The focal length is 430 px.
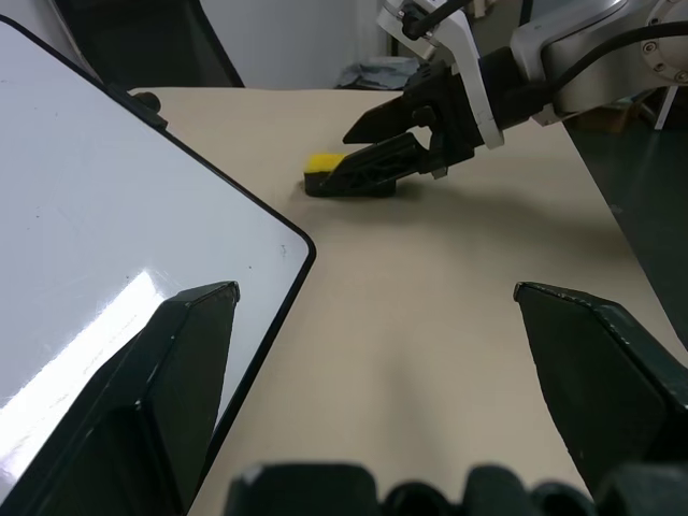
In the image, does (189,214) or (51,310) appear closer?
(51,310)

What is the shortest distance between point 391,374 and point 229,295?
127 mm

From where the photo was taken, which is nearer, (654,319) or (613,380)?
(613,380)

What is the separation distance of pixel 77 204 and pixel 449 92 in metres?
0.22

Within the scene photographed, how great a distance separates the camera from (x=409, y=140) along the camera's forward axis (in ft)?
0.93

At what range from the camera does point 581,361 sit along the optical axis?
75 mm

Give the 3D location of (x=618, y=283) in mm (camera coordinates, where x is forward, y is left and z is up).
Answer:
(251, -165, -14)

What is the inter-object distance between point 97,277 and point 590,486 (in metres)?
0.15

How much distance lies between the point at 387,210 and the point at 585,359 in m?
0.26

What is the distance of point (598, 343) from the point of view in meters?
0.07

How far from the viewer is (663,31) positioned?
8.35 inches

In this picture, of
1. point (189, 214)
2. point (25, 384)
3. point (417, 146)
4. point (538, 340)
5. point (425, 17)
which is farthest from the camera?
point (417, 146)

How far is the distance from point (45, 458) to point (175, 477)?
0.02m

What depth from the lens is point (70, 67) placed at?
0.617ft

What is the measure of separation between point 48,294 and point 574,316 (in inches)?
5.80

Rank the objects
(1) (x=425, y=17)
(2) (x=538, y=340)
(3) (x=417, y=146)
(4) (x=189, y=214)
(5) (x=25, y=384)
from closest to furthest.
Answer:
(2) (x=538, y=340), (5) (x=25, y=384), (4) (x=189, y=214), (1) (x=425, y=17), (3) (x=417, y=146)

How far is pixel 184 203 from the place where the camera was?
0.19m

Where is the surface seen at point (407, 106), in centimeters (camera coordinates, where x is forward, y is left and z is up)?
(28.5, -4.4, 10.4)

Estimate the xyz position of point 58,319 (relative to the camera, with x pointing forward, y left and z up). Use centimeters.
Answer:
(13.1, 8.9, -1.9)

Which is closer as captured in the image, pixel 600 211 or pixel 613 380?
pixel 613 380

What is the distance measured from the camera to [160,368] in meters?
0.06

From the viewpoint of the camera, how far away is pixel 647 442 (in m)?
0.06

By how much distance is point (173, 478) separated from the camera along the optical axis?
6.4 cm
